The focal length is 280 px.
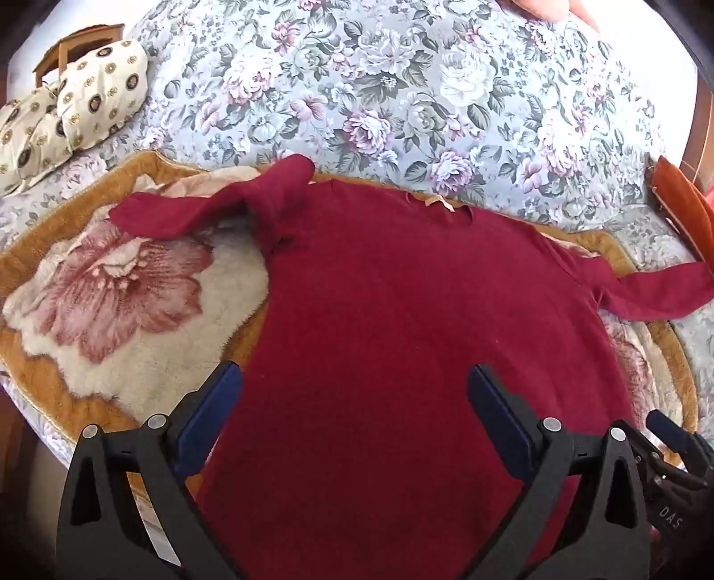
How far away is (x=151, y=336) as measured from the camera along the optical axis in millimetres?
171

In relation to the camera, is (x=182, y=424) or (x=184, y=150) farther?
(x=184, y=150)

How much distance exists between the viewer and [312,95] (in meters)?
0.38

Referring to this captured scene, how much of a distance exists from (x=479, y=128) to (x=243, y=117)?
0.41m

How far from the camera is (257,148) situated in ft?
1.38

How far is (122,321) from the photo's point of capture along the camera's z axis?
0.17 m

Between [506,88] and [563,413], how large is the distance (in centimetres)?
51.5

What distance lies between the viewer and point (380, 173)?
42.9cm

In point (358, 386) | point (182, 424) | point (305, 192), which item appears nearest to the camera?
point (182, 424)

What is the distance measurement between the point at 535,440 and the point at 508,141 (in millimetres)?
493

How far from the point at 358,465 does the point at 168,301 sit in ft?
0.63

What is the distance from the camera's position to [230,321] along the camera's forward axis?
0.20m

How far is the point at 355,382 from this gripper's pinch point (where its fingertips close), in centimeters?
4.0

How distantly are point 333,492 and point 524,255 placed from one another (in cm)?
32.8

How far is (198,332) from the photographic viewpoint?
0.18 m

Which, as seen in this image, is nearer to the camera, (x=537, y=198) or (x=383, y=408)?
(x=383, y=408)

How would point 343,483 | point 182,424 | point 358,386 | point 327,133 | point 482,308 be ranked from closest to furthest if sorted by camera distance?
1. point 182,424
2. point 343,483
3. point 358,386
4. point 482,308
5. point 327,133

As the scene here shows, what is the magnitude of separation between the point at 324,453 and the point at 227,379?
73 millimetres

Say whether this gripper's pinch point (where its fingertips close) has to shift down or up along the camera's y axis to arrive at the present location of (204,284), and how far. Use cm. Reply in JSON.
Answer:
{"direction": "up", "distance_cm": 4.1}

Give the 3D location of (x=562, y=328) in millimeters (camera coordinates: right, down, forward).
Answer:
(207, 35, 214)

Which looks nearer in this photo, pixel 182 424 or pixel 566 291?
pixel 182 424

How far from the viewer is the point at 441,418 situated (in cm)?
15.1

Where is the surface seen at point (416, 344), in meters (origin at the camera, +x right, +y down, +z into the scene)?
(0.044, 0.036, 0.189)

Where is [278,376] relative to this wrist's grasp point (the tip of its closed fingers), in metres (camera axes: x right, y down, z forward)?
(-0.047, 0.018, 0.032)

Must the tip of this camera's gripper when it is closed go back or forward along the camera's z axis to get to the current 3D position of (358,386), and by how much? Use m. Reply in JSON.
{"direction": "forward", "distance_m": 0.033}

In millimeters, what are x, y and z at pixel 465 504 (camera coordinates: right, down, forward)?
(63, 120, 112)

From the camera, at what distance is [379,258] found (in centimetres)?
25.2
